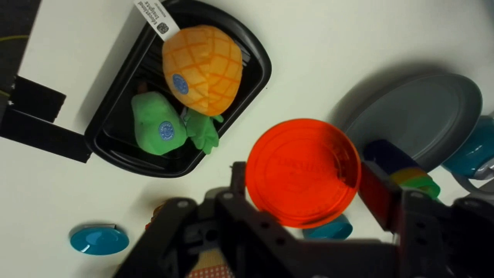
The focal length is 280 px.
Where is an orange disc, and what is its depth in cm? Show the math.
Position in the image: (297, 170)
Endpoints: (257, 140), (349, 204)
Span in the image = sqrt((349 - 257)^2 + (204 - 140)^2) = 112 px
Physical span ≈ 6.5 cm
Distance from the camera = focal length * physical span / span in the image = 280 * 6.5 / 112 = 16.2 cm
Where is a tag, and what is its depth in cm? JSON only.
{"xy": [156, 18], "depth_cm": 27.6}
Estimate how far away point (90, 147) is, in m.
0.372
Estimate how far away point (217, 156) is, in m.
0.468
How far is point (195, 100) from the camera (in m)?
0.297
